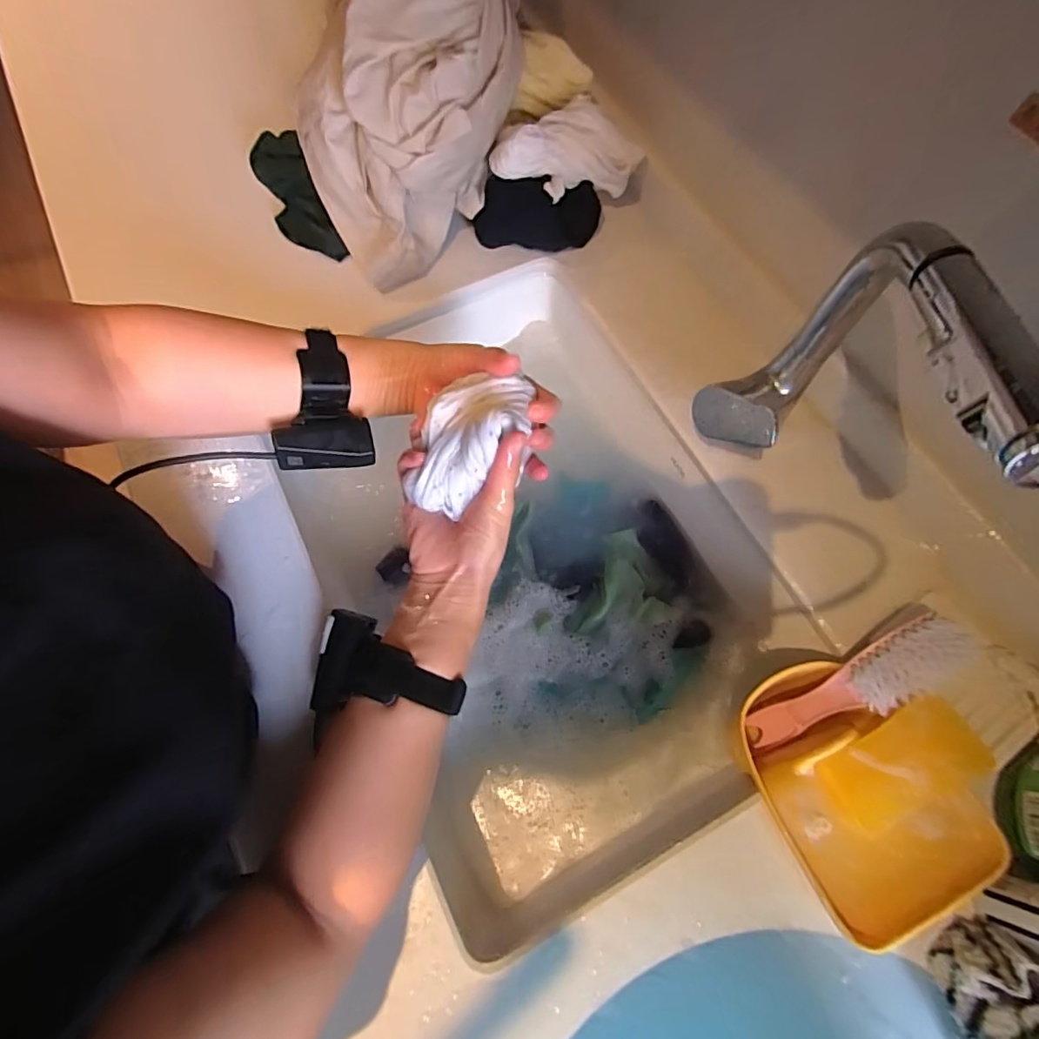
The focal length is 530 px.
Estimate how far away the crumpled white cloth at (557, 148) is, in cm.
51.2
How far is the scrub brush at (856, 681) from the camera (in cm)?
40.3
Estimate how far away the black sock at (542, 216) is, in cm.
54.3
